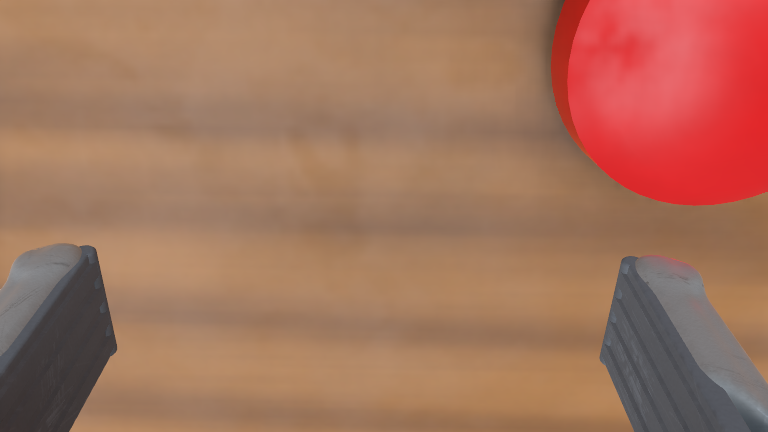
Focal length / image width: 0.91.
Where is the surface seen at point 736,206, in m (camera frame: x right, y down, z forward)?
(0.124, -0.003, 0.246)

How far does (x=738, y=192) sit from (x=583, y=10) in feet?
0.25

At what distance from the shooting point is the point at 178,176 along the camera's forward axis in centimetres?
24.3

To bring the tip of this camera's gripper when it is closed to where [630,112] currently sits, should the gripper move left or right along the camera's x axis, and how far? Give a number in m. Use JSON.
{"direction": "right", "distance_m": 0.074}

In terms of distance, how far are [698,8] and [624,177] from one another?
53 mm

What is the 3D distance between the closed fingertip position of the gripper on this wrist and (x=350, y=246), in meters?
0.12

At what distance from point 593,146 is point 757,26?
0.172 feet

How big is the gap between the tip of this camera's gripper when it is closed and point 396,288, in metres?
0.13

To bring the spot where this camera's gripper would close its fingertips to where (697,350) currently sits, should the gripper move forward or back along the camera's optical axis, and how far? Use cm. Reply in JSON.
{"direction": "back", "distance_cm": 3.0}

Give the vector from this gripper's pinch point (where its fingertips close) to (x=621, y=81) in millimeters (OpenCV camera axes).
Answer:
(70, -54, 58)

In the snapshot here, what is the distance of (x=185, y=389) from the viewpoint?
29.3 centimetres

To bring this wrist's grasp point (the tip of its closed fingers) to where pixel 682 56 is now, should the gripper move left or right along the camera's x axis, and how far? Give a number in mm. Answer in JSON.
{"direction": "right", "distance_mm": 86}

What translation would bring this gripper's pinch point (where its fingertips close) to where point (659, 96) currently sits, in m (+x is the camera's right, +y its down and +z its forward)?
(0.082, -0.050, 0.060)

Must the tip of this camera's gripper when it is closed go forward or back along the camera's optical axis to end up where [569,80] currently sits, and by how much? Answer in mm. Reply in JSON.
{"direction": "forward", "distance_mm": 65}

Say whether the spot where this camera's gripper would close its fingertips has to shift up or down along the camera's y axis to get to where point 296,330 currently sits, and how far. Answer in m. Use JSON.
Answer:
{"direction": "down", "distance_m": 0.029}

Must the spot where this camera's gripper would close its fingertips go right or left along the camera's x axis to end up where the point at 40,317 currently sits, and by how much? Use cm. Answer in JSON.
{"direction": "left", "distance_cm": 4.9}

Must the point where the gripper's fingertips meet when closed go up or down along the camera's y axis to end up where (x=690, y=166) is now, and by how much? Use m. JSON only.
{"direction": "up", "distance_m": 0.031}

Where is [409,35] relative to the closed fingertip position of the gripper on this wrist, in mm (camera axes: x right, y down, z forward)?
(13, -73, 82)

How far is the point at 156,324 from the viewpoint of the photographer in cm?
27.6

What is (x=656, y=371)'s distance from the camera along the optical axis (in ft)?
0.37
